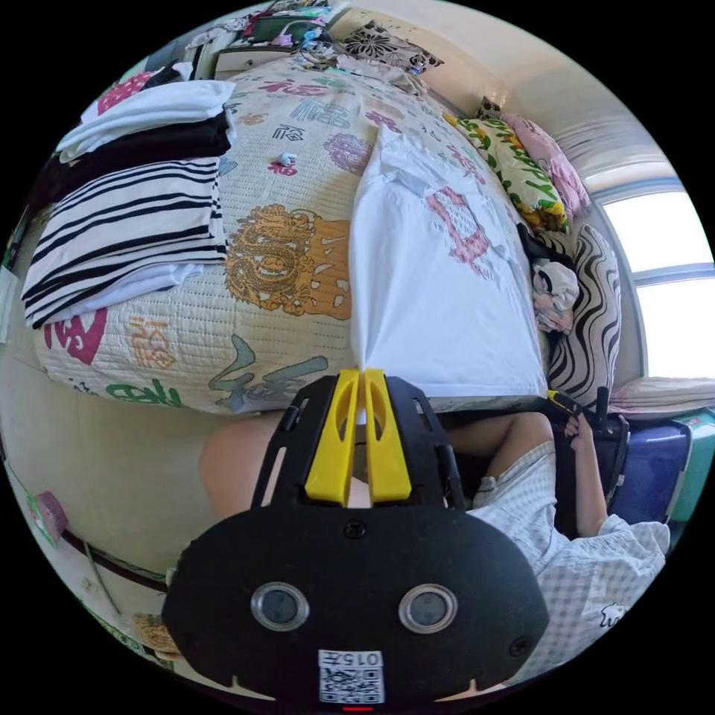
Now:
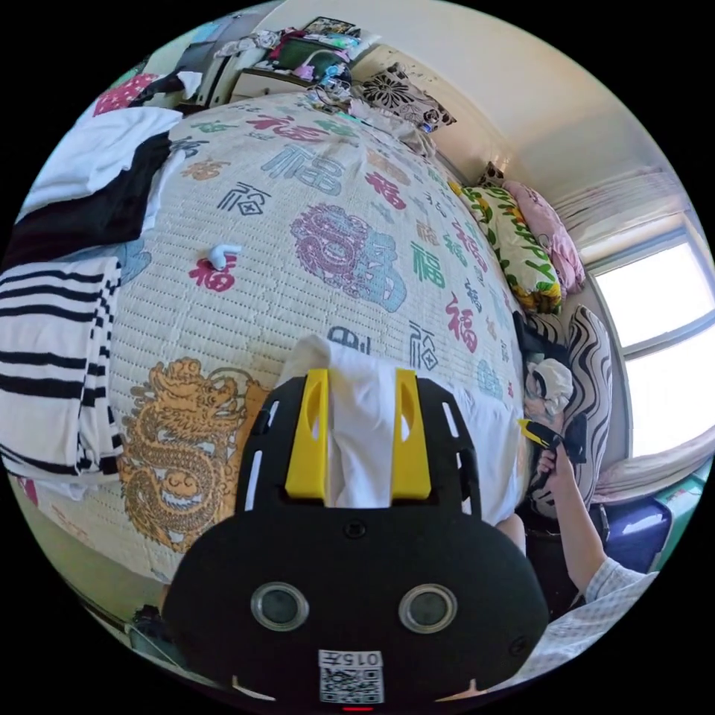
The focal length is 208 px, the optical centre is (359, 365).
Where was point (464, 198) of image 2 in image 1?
[461, 128]
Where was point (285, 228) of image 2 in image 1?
[320, 146]
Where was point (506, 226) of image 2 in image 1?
[505, 151]
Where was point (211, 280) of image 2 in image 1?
[283, 170]
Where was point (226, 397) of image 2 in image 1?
[301, 221]
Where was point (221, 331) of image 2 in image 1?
[294, 192]
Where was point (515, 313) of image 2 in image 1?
[519, 224]
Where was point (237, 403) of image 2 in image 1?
[308, 225]
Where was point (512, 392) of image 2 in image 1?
[517, 279]
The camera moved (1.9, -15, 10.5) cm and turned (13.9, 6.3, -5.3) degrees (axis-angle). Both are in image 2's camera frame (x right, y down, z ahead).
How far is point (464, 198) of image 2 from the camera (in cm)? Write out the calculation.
Same point in image 1: (461, 128)
Lens distortion: too large to triangulate
Estimated depth: about 74.0 cm
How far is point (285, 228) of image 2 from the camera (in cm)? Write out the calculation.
Same point in image 1: (320, 146)
Lens distortion: too large to triangulate
Estimated depth: about 19.1 cm
